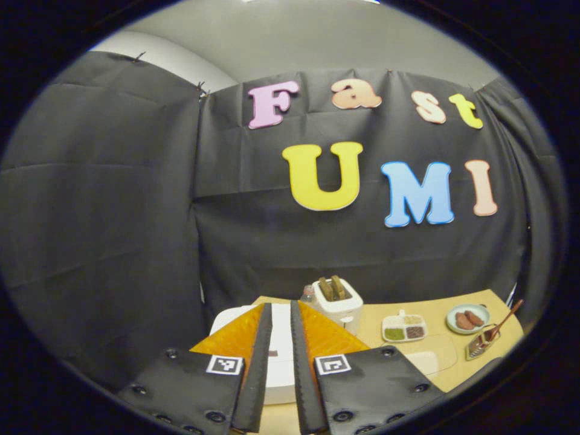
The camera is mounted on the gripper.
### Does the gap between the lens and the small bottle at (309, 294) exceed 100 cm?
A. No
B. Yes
A. No

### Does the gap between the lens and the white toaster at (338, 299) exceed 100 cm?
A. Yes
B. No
B. No

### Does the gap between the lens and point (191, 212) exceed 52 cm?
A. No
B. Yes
B. Yes

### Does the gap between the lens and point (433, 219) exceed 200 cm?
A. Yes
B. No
B. No

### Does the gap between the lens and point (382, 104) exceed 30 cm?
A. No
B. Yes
B. Yes

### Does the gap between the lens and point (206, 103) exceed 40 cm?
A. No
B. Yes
B. Yes

